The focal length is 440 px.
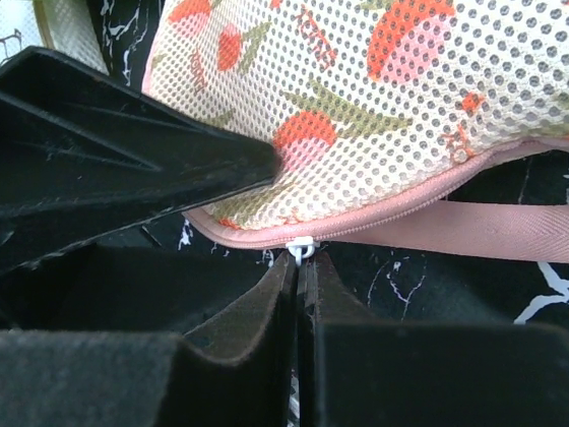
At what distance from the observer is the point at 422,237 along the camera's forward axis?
0.571 feet

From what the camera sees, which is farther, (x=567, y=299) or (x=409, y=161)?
(x=567, y=299)

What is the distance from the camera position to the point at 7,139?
132 millimetres

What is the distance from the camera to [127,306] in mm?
178

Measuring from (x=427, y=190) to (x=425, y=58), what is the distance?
0.110ft

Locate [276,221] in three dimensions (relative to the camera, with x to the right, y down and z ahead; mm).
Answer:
(-2, 2, 132)

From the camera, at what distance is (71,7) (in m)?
0.329

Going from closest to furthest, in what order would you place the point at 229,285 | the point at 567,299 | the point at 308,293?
the point at 308,293 < the point at 567,299 < the point at 229,285

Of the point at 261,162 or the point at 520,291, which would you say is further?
the point at 520,291

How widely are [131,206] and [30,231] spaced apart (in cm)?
2.4

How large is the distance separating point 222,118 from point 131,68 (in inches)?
7.83

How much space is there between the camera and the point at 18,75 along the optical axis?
0.131 metres

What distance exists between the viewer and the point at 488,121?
3.97 inches

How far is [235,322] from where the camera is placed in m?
0.084

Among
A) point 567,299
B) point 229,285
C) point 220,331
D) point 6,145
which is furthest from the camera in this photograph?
point 229,285

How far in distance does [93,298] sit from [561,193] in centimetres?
18.1

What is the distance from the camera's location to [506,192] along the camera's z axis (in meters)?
0.162

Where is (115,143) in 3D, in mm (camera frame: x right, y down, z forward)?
(-48, -20, 131)

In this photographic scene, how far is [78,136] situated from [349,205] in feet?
0.255

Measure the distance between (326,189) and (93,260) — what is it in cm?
11.8

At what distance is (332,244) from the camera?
0.226 metres

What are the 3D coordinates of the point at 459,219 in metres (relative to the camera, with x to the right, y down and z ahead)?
(0.067, 0.002, 0.164)
